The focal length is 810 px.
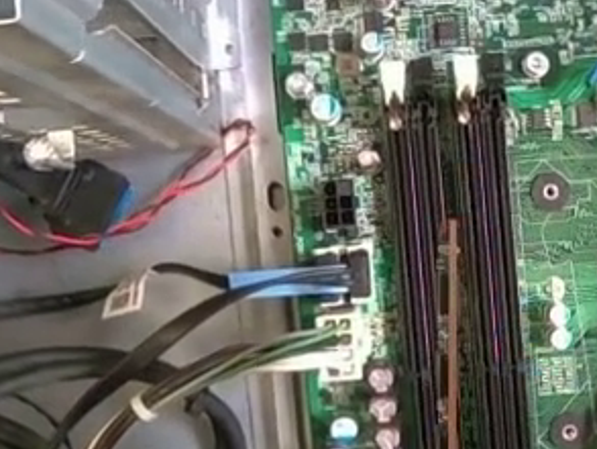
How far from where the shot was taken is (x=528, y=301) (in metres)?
0.242

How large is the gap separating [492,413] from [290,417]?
0.065 m

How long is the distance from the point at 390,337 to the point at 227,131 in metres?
0.084

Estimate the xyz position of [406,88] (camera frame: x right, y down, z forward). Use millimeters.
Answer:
(31, -39, 232)

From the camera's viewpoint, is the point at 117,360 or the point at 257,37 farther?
the point at 257,37

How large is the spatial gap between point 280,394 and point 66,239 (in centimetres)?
8.5

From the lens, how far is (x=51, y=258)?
0.889 ft

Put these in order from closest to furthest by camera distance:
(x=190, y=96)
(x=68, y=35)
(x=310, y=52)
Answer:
(x=68, y=35)
(x=190, y=96)
(x=310, y=52)

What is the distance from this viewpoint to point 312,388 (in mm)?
247

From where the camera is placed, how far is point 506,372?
236 mm

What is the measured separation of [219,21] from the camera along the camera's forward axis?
0.268 metres

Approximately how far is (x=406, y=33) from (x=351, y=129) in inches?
1.32

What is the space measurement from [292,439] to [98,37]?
0.149 m

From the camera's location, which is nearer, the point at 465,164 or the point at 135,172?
the point at 465,164

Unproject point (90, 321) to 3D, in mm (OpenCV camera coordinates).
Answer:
(-67, 32, 269)

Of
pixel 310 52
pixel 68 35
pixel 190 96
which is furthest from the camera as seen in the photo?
pixel 310 52

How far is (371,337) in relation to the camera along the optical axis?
0.796 ft

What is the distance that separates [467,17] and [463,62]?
0.025 metres

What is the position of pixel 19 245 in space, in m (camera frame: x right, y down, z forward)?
(-0.089, 0.007, 0.271)

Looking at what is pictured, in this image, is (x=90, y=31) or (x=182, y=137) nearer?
(x=90, y=31)

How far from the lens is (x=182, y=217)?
0.267 metres

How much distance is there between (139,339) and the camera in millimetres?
267

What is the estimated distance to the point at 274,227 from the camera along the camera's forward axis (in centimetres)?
26.3
